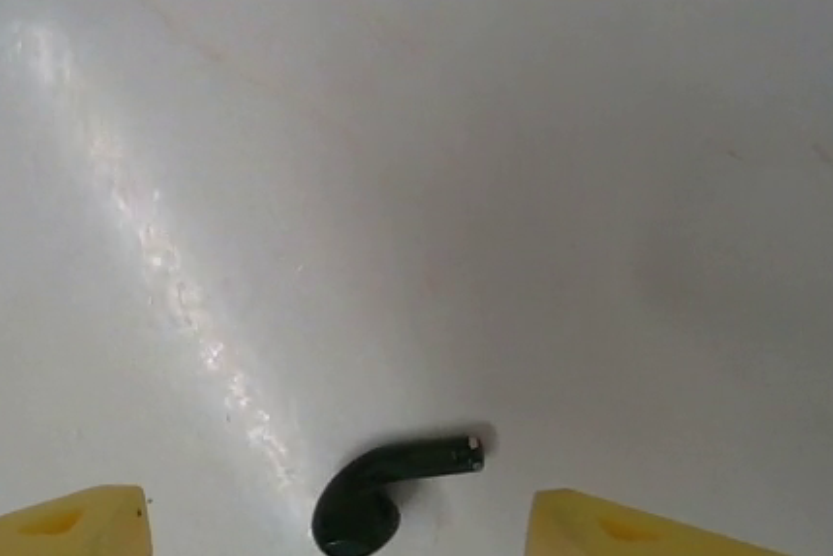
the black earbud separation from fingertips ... 0.041 metres
